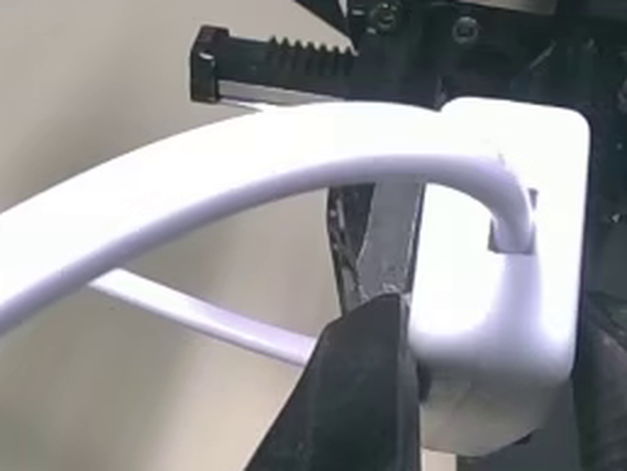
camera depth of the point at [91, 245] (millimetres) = 60
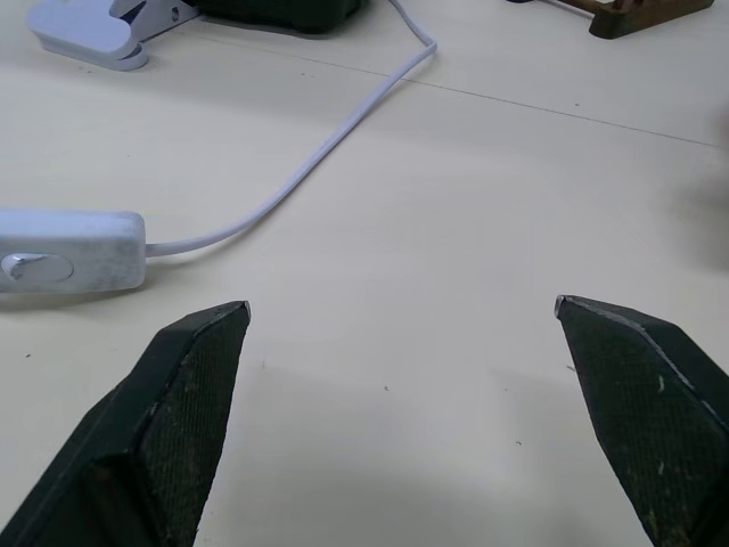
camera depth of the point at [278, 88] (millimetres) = 259
